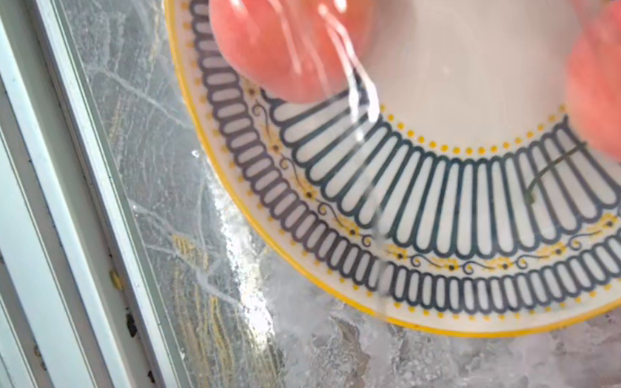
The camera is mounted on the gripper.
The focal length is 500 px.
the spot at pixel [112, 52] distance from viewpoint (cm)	21.7
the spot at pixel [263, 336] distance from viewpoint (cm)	22.6
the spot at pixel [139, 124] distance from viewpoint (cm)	22.0
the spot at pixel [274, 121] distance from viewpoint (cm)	18.8
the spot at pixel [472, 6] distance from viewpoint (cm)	18.2
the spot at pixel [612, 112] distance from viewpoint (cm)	15.0
